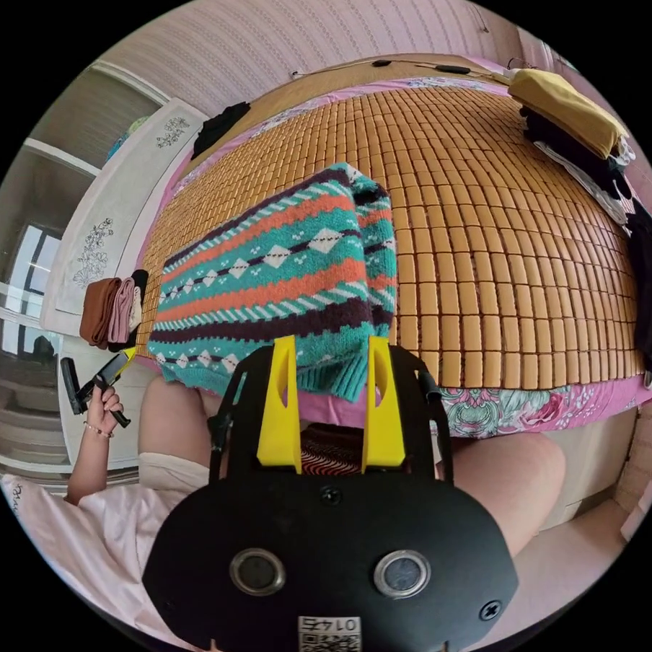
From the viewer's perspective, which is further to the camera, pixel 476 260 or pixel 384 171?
pixel 384 171

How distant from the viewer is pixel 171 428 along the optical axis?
349 millimetres

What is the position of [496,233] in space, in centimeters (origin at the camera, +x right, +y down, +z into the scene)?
(23.1, -13.1, 20.1)

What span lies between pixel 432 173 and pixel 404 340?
28.9 centimetres

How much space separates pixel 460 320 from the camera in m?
0.21

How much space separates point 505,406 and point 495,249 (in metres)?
0.20

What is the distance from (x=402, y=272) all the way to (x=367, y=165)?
24.9cm

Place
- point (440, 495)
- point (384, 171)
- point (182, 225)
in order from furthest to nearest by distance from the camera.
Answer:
point (182, 225) → point (384, 171) → point (440, 495)

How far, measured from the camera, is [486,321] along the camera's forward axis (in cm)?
19.4

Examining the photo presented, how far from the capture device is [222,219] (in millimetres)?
481

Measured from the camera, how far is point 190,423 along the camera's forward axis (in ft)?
1.27

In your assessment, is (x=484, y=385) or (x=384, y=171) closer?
(x=484, y=385)

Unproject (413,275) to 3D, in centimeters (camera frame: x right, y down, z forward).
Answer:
(11.2, -6.5, 24.2)

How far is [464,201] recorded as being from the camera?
227 millimetres

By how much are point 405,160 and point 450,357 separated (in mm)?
350

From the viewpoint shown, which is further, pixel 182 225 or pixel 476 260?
pixel 182 225

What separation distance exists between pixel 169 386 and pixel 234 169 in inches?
28.37

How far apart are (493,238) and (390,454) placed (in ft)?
0.98

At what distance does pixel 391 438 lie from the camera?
6.2 cm

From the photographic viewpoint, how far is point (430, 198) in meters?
0.25

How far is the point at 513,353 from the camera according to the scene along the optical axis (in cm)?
17.3

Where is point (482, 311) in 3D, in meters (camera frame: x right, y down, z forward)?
(0.186, -0.019, 0.198)

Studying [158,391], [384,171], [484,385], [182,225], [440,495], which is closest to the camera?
[440,495]
